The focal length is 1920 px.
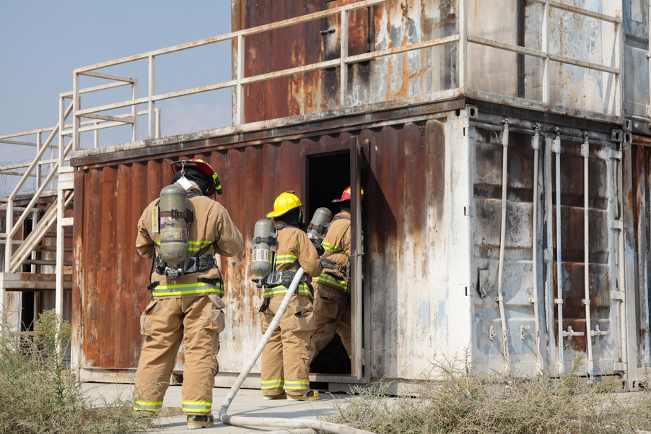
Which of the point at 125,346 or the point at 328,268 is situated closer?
the point at 328,268

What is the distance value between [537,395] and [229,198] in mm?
10667

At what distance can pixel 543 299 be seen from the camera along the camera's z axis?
64.9 feet

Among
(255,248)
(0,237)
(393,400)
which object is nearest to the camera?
(393,400)

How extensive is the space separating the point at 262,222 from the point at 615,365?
4669 mm

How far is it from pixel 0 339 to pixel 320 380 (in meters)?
7.04

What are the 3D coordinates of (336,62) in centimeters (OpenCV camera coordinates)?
(12, -168, 2092)

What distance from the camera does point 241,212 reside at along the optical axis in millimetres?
22788

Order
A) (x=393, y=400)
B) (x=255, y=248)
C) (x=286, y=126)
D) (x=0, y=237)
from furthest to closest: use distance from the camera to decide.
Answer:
1. (x=0, y=237)
2. (x=286, y=126)
3. (x=255, y=248)
4. (x=393, y=400)

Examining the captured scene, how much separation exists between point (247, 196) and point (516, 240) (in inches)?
168

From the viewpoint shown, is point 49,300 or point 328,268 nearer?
point 328,268

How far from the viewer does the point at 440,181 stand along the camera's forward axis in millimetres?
19101

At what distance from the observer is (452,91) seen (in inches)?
740

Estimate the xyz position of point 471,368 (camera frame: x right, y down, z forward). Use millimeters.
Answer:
(1165, 1208, 15310)

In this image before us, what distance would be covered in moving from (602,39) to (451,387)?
32.1 ft

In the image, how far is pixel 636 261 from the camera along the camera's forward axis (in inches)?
856

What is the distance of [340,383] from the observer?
20.5m

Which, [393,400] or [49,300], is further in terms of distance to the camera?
[49,300]

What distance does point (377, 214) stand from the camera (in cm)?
2026

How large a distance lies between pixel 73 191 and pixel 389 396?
1028 cm

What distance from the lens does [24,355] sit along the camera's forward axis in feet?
47.7

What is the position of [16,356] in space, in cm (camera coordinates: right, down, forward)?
(-224, 101, 1400)

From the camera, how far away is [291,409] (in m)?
17.1
